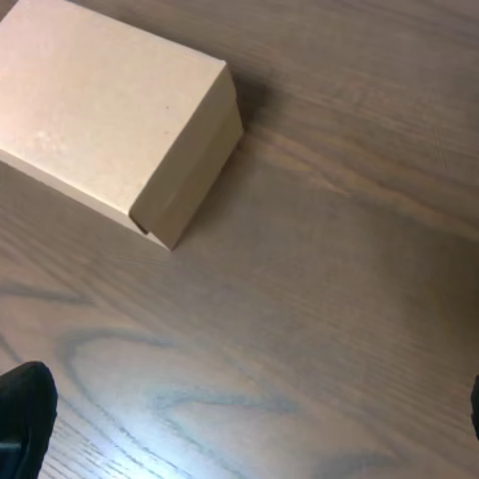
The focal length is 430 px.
Query: How far apart are the fingertips and the box at column 91, row 101? Use inches. A rough figure will do.
Result: 11 inches
